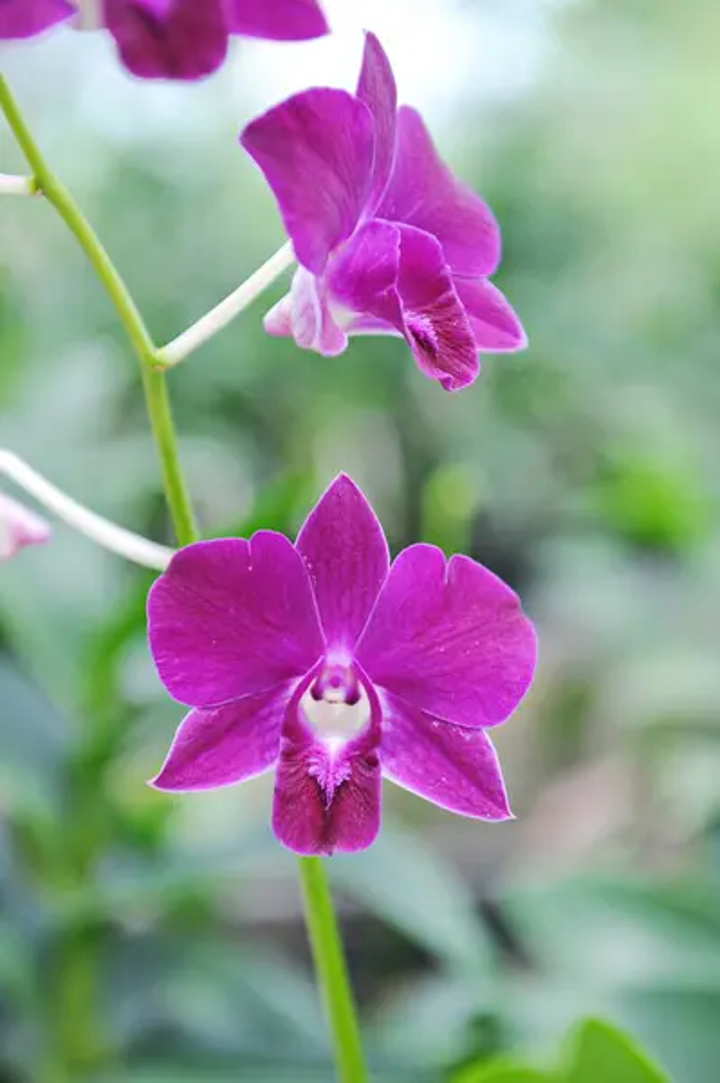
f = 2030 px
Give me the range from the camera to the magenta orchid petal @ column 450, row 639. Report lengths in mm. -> 307 millimetres
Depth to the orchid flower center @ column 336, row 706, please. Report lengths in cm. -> 31.9 centimetres
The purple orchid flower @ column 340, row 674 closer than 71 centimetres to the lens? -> Yep
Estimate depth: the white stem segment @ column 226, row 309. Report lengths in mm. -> 312 millimetres
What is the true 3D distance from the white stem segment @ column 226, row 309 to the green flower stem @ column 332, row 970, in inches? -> 4.4 inches
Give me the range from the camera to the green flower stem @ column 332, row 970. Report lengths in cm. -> 34.2 centimetres
